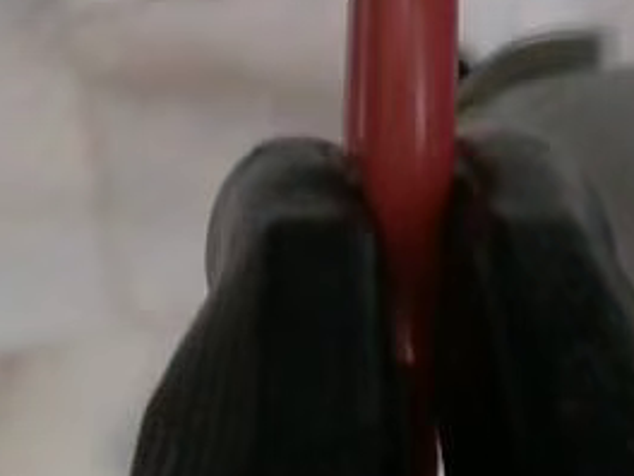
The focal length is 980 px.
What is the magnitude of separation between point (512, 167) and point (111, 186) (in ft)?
1.896

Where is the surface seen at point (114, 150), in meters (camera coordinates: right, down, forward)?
(-0.132, -0.057, 0.631)

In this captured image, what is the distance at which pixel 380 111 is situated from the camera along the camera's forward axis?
0.264 feet

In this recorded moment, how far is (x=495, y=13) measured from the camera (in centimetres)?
59.1

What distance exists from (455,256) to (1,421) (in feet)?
2.241

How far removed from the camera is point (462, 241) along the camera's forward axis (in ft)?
0.247

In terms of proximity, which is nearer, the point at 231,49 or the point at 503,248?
the point at 503,248

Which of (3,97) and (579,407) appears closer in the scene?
(579,407)

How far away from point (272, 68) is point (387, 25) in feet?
1.768

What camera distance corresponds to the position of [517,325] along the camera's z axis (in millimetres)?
66

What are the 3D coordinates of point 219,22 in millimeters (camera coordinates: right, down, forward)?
(-62, -135, 604)

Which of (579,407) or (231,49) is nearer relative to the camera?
(579,407)

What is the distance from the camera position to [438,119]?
8.1cm

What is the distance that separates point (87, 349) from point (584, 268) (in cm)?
63.1

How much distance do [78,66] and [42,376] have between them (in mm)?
216

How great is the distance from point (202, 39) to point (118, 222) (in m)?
0.133

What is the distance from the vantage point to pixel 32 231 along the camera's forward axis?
65.2 centimetres

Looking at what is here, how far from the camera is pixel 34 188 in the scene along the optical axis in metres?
0.643

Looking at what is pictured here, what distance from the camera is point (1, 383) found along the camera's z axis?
2.280 ft

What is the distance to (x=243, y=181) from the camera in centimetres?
8.4

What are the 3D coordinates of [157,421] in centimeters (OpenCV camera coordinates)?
(-1.0, 1.2, 6.5)
